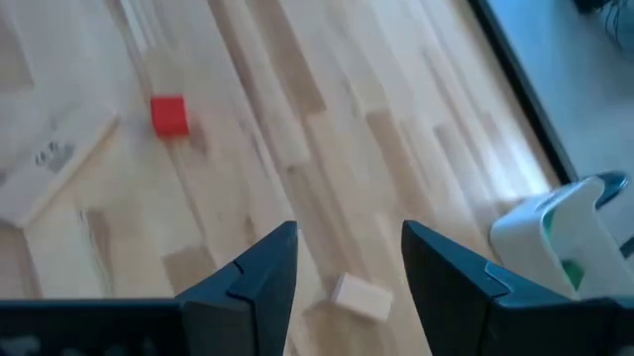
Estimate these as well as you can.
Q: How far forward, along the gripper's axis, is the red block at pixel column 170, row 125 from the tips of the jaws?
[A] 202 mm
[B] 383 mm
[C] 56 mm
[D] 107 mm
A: A
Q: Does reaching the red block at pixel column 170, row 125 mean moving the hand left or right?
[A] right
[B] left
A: B
